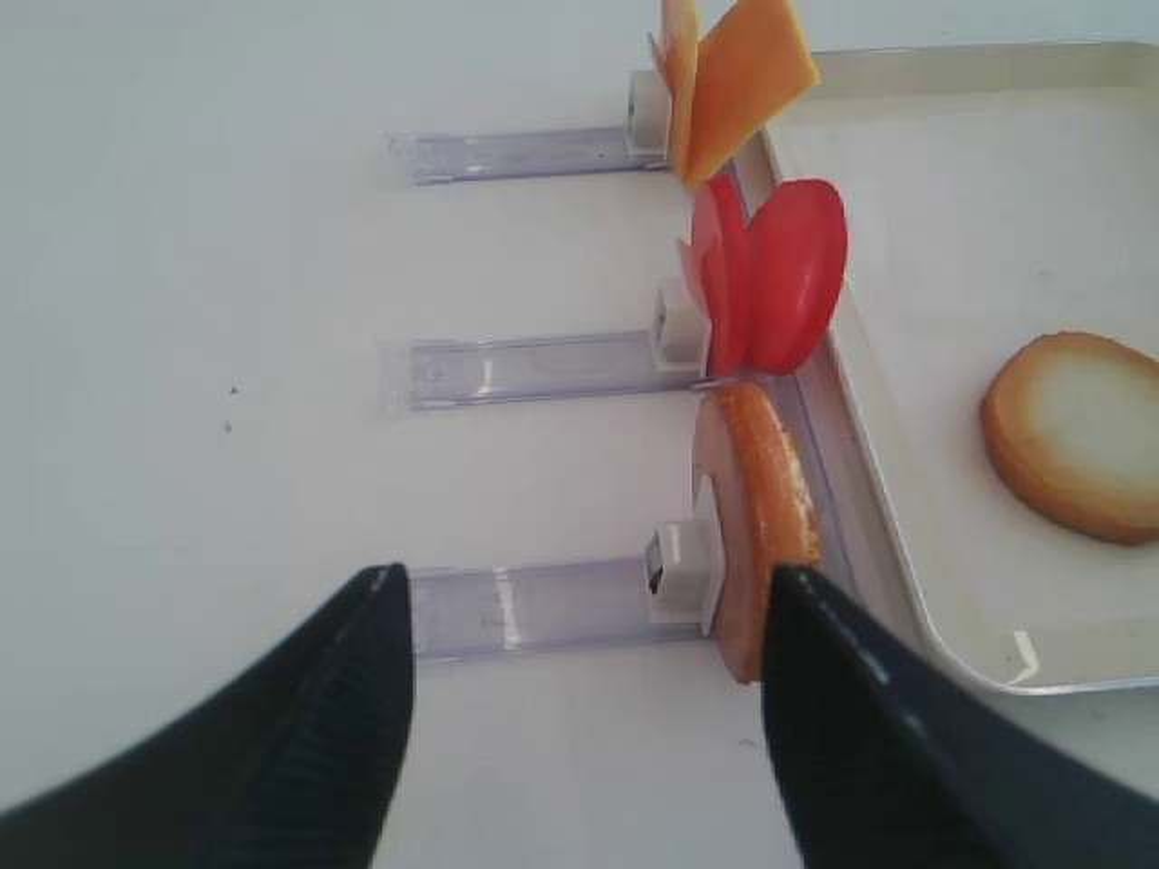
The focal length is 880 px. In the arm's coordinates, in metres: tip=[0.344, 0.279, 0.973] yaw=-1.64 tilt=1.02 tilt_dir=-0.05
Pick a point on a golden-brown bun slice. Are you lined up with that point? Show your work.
Golden-brown bun slice: at (1072, 406)
Going straight down, the gripper lands at: (607, 866)
Error right in the image: about 0.197 m
Error up in the image: about 0.166 m
Image right, in the arm's axes = (cos(yaw), sin(yaw)) = (cos(-1.64), sin(-1.64)) = (-0.069, -0.998)
Image up, in the arm's axes = (-sin(yaw), cos(yaw)) = (0.998, -0.069)
Move = error right * image right + error up * image up = 0.197 * (-0.069, -0.998) + 0.166 * (0.998, -0.069) = (0.152, -0.208) m
Goal = tip + move = (0.344, 0.279) + (0.152, -0.208) = (0.496, 0.071) m
Length of the move = sqrt(0.152^2 + (-0.208)^2) = 0.258 m
Lined up (within 0.02 m)? 0.258 >= 0.02, so no
